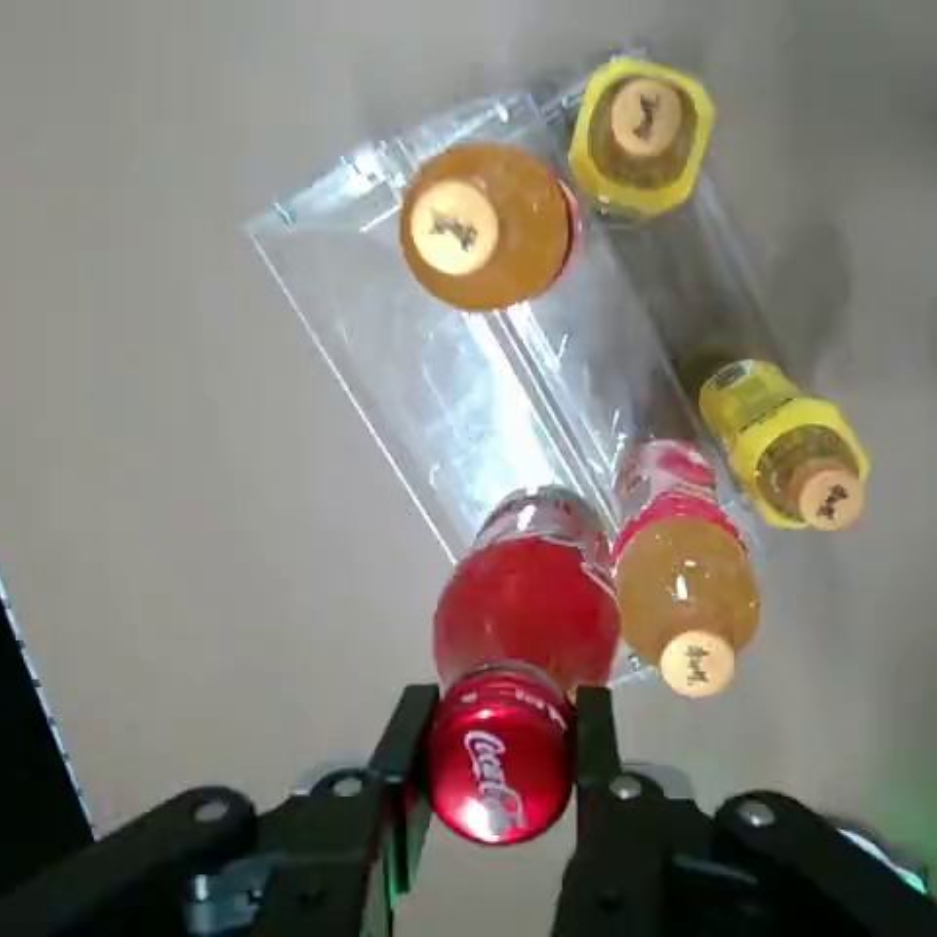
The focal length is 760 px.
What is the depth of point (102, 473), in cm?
61.2
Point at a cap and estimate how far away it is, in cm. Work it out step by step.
Position in the image: (500, 752)
Endpoints: (500, 668), (500, 844)
Apparent size = 844 - 668 = 176 px
True size: about 3.0 cm
Distance = focal length * true size / apparent size = 760 * 3.0 / 176 = 13.0 cm
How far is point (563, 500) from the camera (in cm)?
24.6
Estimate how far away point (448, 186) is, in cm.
23.9
